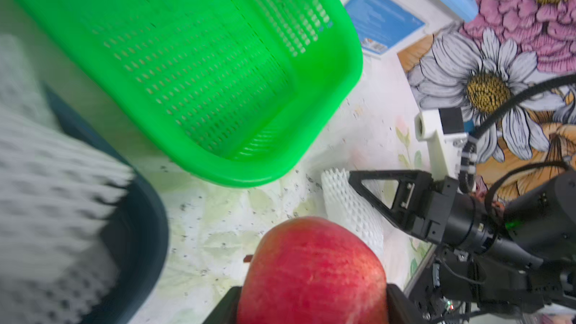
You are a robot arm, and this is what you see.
Operator: I need the distance from the fingertips to the red apple at pixel column 312, row 311.
a) 3 inches
b) 2 inches
c) 1 inch
Robot: c
